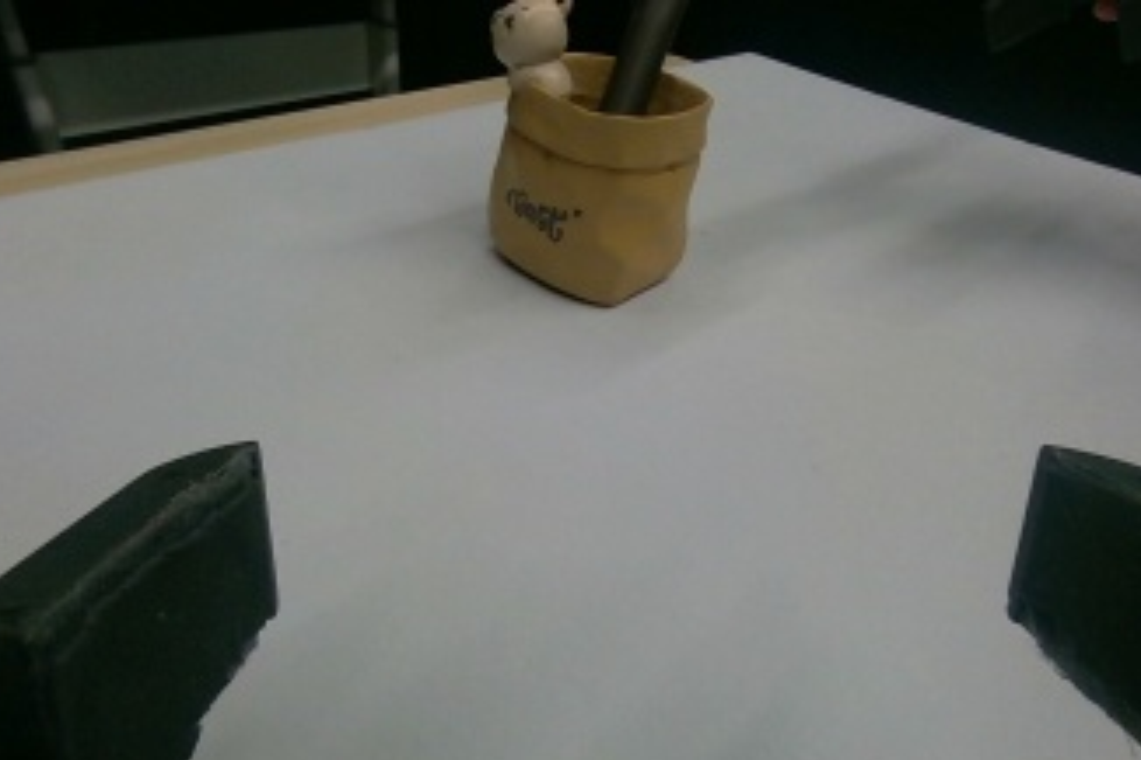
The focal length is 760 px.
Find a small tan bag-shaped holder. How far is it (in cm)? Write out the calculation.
Pixel: (596, 169)
Edge pixels: (500, 159), (688, 199)
Span in pixels = sqrt((688 - 500)^2 + (199 - 159)^2) = 192 px
Actual span ≈ 7.5 cm
Distance from the camera = focal length * actual span / span in pixels = 760 * 7.5 / 192 = 29.7 cm
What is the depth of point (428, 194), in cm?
37.5
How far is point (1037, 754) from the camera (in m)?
0.174
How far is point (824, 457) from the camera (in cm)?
25.0
